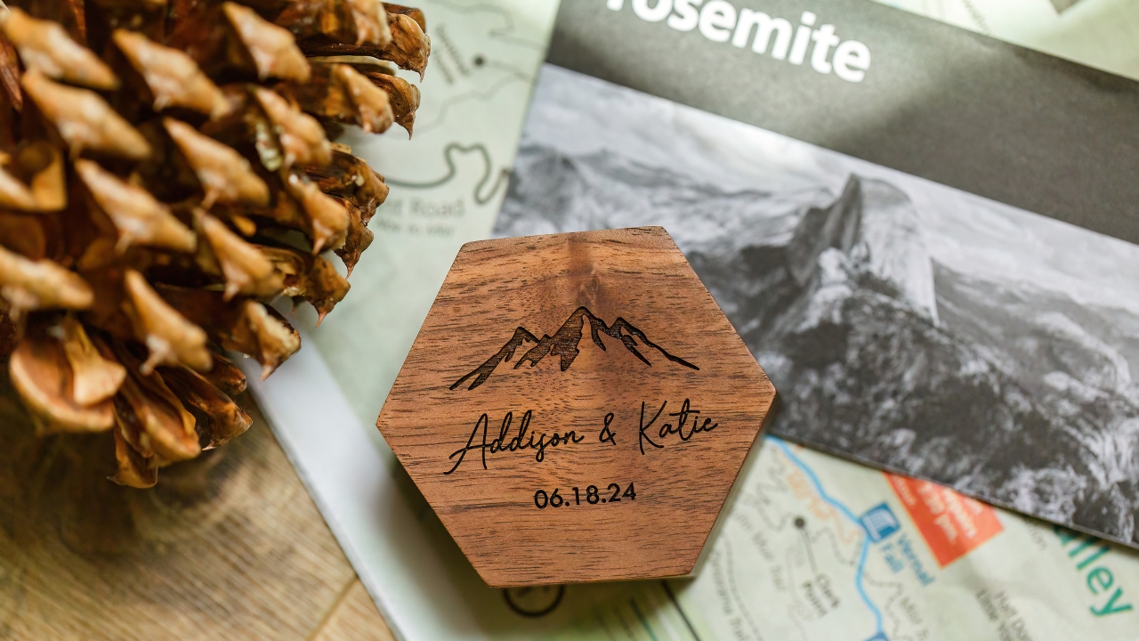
Give me the width of the hexagonal wooden ring box at pixel <577, 409>, please. Give it in m. -> 0.061
Estimate depth: the hexagonal wooden ring box at pixel <577, 409>. Give it in m. -> 0.139
